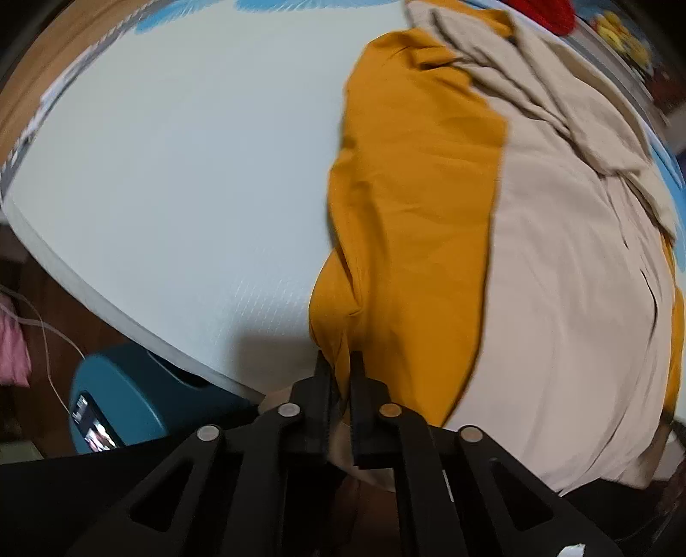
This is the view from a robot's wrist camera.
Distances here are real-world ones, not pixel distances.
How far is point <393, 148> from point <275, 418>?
150 mm
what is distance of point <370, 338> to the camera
116 mm
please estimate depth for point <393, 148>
139 mm
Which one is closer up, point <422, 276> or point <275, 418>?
point <275, 418>
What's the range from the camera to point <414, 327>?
119 mm
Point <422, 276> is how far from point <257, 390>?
100 mm
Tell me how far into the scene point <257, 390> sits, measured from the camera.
119 mm
